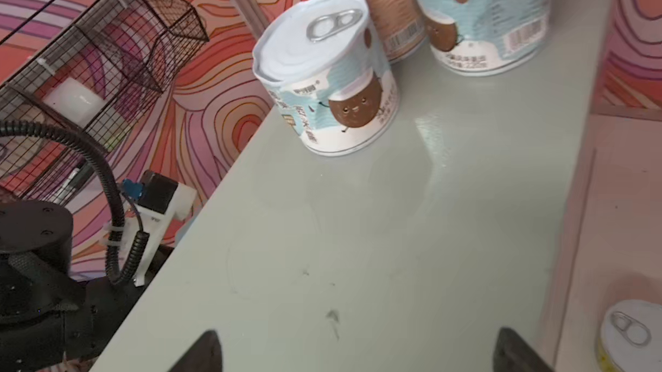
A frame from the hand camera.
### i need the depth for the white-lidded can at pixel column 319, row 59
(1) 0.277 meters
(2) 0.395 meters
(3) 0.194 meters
3

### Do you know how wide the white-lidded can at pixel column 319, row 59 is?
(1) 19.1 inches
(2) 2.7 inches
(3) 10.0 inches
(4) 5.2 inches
2

